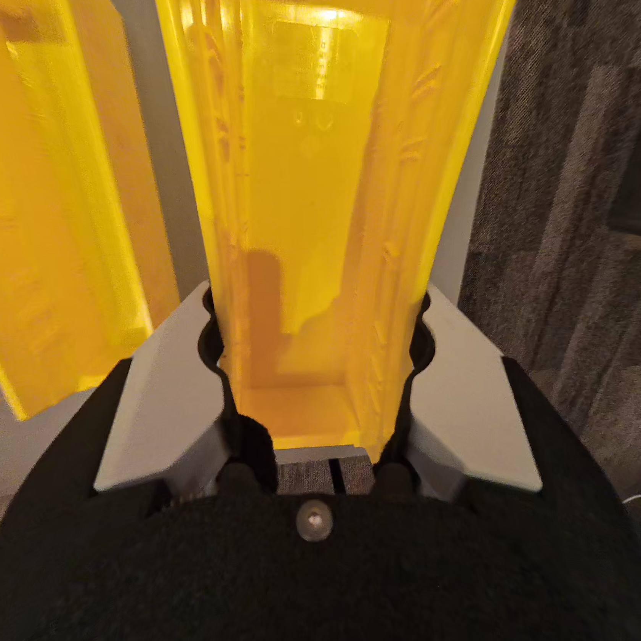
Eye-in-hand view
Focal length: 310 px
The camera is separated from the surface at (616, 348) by 1254mm.
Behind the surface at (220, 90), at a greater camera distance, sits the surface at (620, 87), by 717mm.
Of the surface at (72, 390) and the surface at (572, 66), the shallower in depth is the surface at (72, 390).
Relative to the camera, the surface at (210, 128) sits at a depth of 103mm.
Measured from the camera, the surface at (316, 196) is 196mm away.
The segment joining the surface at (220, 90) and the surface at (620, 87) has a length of 1267mm.
